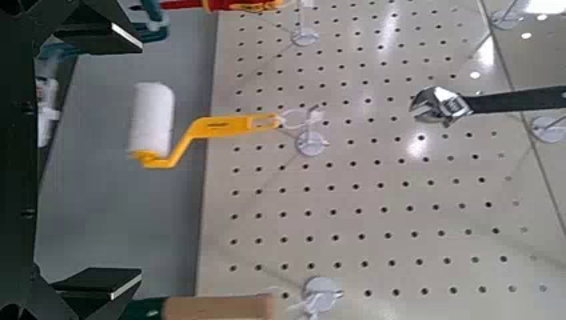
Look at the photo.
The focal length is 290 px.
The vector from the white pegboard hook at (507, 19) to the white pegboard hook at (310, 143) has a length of 338 millimeters.
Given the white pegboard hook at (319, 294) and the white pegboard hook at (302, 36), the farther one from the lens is the white pegboard hook at (302, 36).
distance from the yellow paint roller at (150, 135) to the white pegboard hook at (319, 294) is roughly 236 millimeters
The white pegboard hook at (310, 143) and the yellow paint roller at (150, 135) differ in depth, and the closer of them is the yellow paint roller.
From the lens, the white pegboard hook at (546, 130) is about 343 millimeters away.
